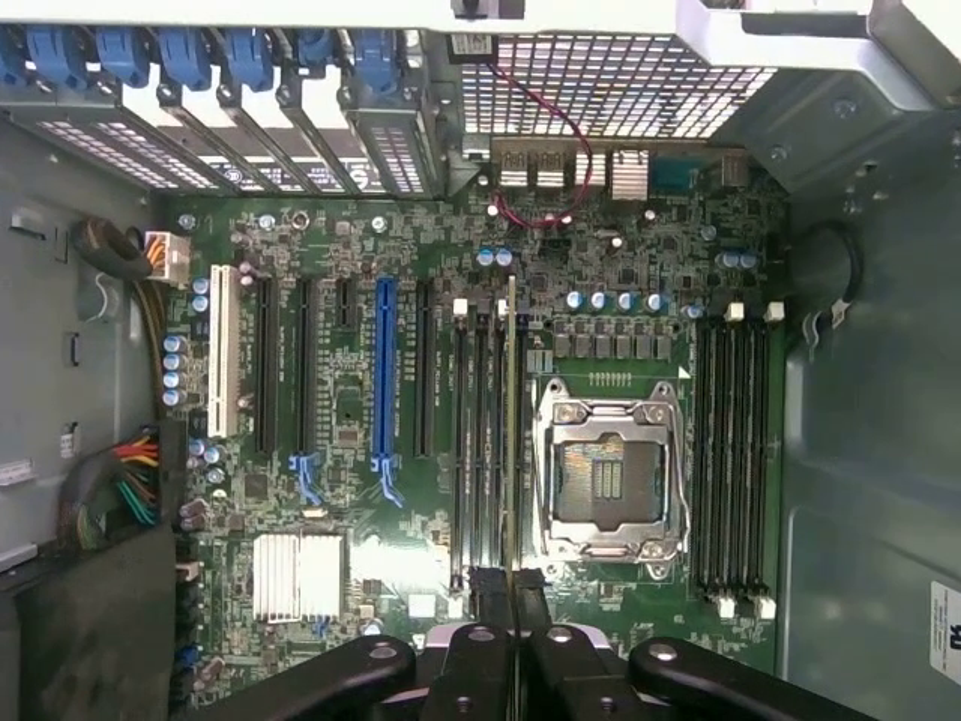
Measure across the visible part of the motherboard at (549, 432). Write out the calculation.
True size ~ 30.6 cm
Edge pixels: (192, 451), (779, 420)
Size in pixels = sqrt((779 - 192)**2 + (451 - 420)**2) = 588 px
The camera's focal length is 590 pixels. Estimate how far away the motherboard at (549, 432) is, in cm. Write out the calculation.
Depth = focal length * true size / size in pixels = 590 * 30.6 / 588 = 30.7 cm
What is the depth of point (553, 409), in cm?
30.6
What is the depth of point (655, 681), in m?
0.090
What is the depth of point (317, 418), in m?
0.309
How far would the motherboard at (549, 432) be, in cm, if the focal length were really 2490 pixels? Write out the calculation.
Depth = focal length * true size / size in pixels = 2490 * 30.6 / 588 = 129.6 cm
